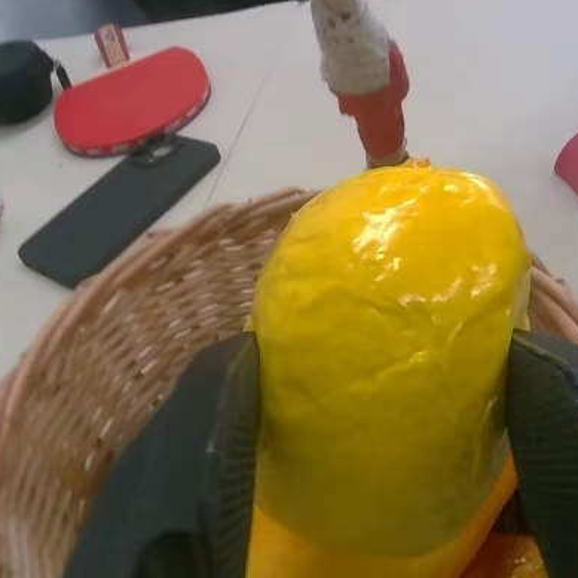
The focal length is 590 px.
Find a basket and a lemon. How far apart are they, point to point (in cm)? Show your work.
Basket: at (106, 360), depth ≈ 22.5 cm
Lemon: at (393, 289), depth ≈ 8.7 cm
Offset across the image ≈ 9.4 cm
Depth offset = 22.5 − 8.7 = 13.8 cm
Total distance = √(offset across the image² + depth offset²) = √(9.4² + 13.8²) = 16.7 cm
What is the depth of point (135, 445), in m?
0.068
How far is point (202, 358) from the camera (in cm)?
8.7
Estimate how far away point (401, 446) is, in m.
0.088
